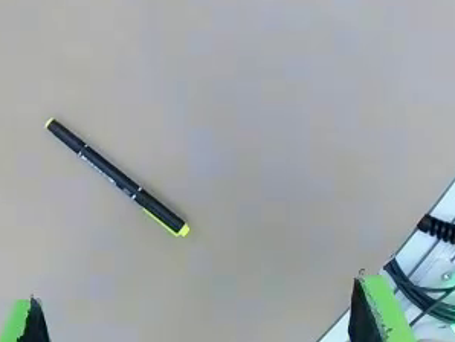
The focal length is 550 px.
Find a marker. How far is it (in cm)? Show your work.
Position in the image: (154, 208)
Opposite edges: (48, 123), (186, 233)
Span in the image = sqrt((186 - 48)^2 + (233 - 123)^2) = 176 px
Actual span ≈ 13.3 cm
Depth = focal length * actual span / span in the image = 550 * 13.3 / 176 = 41.6 cm
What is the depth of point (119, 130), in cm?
41.2
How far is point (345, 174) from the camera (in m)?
0.393
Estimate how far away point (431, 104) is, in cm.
37.8
